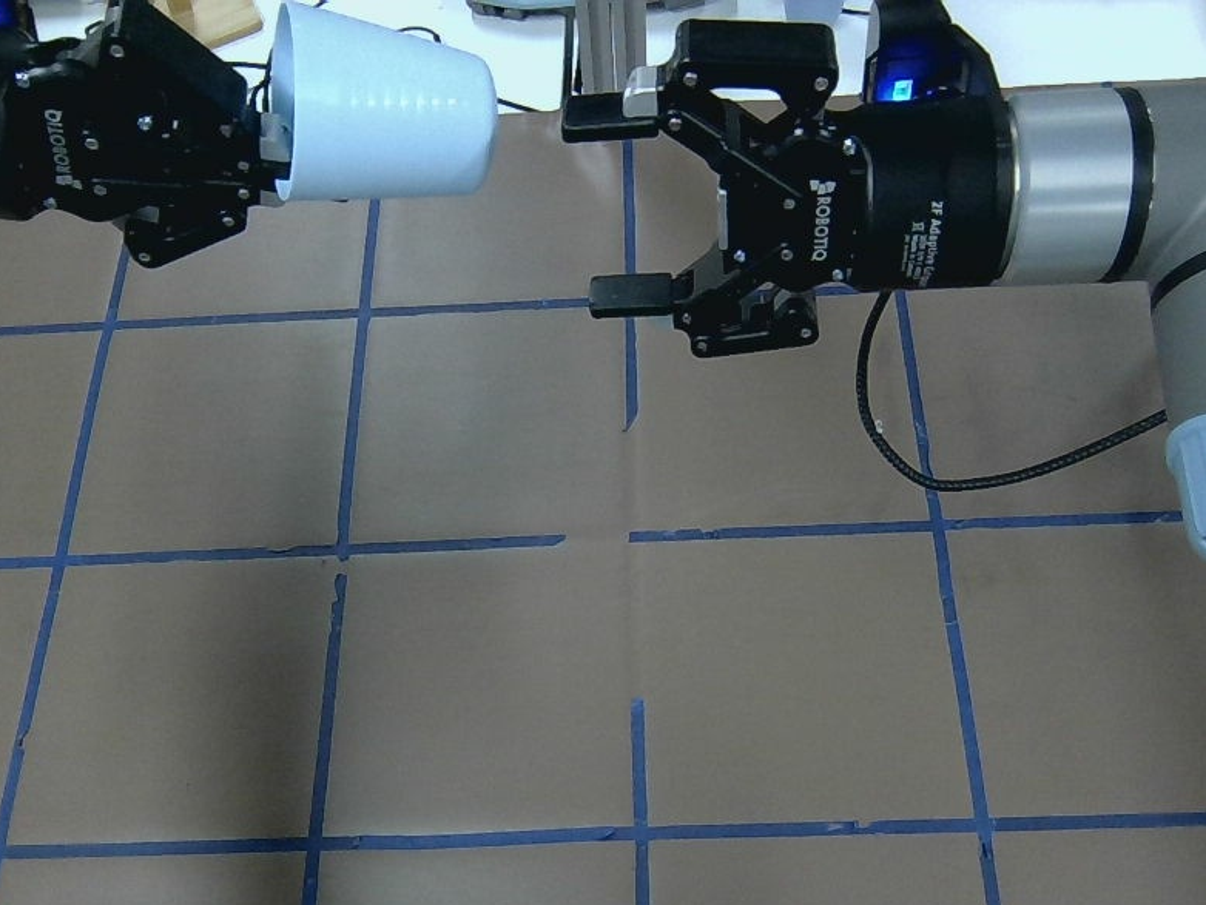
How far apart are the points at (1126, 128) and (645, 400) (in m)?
0.563
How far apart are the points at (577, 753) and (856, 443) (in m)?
0.348
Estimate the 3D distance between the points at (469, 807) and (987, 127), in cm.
57.7
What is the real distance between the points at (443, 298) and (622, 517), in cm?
28.1
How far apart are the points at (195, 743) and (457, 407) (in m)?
0.351
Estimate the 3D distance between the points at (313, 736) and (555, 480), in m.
0.284
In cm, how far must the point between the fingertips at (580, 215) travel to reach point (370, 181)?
8.8
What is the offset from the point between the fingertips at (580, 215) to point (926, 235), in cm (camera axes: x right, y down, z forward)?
13.5, 2.1, -4.3
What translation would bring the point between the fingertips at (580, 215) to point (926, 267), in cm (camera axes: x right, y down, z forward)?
13.9, 3.1, -3.0
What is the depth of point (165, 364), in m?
0.982
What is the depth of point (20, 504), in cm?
92.9
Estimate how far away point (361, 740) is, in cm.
82.9
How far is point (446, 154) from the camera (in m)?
0.447
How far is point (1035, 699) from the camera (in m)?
0.812
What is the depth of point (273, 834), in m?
0.800
